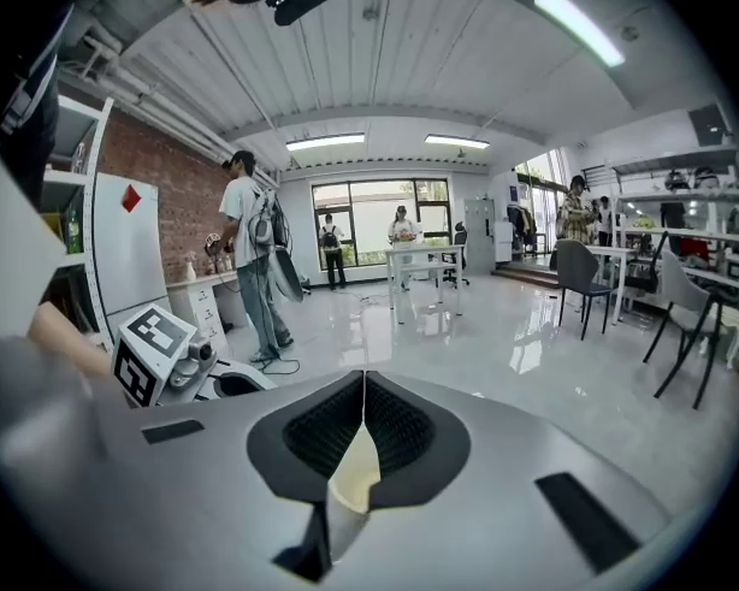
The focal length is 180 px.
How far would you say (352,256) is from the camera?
4473 millimetres

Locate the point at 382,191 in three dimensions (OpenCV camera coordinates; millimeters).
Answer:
(321, -2571, 4138)

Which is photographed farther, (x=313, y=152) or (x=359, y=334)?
(x=313, y=152)

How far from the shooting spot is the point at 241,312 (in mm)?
2115

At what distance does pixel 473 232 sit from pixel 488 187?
1.637m

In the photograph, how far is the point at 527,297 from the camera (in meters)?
2.169

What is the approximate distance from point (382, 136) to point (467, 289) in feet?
10.259

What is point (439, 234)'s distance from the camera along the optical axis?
442.6 centimetres

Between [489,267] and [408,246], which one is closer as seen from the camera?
[408,246]

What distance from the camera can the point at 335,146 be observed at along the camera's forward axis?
2799 millimetres

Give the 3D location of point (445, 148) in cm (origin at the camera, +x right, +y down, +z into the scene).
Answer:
(163.9, -309.1, 304.0)

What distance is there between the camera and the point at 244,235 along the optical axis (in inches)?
43.21

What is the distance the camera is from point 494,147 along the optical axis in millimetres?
2742

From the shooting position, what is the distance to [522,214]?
3.731 metres

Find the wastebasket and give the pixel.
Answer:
(352,473)

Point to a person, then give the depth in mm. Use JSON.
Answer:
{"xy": [252, 261], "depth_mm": 1172}

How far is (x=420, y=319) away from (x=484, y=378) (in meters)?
1.044

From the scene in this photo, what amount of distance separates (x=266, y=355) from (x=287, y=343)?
0.244 metres
